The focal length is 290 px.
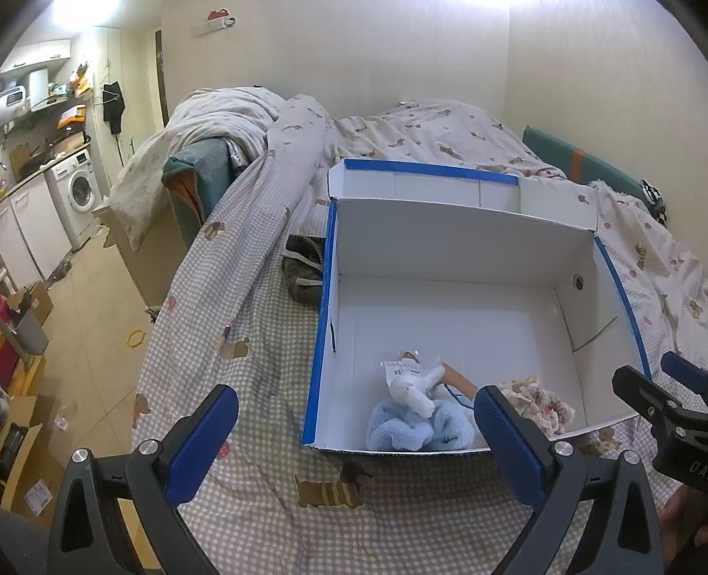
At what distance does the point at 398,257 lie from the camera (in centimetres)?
33.8

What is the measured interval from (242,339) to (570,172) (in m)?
1.512

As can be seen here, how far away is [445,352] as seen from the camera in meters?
0.308

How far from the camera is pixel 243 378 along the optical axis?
0.946ft

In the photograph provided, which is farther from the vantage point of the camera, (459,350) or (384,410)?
(459,350)

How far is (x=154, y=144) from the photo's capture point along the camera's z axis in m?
0.535

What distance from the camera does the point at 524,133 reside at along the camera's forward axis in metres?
1.258

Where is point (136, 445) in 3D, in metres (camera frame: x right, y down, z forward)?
(-0.247, 0.173, 0.214)

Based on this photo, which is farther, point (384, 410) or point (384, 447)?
point (384, 410)

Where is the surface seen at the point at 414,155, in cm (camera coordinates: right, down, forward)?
(21.8, -48.5, 95.4)

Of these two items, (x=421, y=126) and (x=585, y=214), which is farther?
(x=421, y=126)

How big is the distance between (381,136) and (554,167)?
75.2 centimetres

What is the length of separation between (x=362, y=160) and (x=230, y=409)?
47.8 centimetres

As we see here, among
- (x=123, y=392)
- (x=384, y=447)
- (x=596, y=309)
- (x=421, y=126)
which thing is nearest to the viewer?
(x=384, y=447)

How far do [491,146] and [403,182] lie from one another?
0.915 metres

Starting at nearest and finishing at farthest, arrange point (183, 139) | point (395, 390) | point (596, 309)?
point (395, 390), point (596, 309), point (183, 139)

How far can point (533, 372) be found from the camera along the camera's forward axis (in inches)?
11.34

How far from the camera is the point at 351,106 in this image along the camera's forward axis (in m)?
1.395

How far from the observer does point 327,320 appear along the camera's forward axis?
0.214 metres

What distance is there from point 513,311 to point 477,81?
1740 millimetres

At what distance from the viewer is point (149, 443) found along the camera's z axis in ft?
0.195

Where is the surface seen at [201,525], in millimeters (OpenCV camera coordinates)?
(-138, 209, 159)

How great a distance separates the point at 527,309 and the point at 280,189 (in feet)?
1.630
